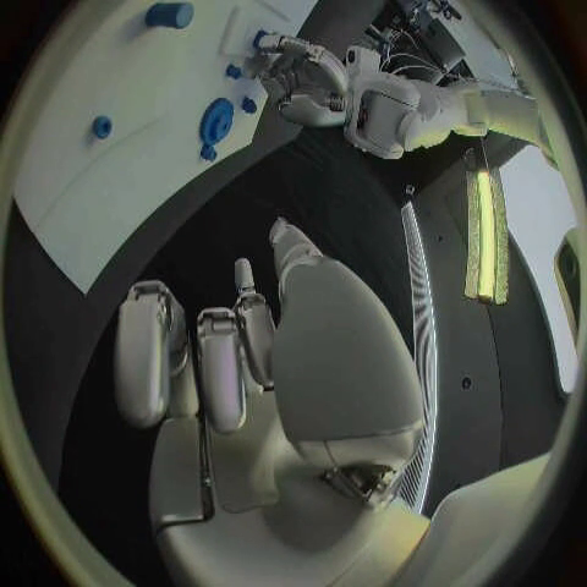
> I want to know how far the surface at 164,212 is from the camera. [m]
0.209 m.
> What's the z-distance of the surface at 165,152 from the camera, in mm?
136 mm.
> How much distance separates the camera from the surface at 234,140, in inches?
10.0 in.
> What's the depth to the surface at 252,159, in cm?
41.1 cm.
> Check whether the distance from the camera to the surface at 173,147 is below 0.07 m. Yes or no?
No.
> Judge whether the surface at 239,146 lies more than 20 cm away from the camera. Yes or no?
Yes.
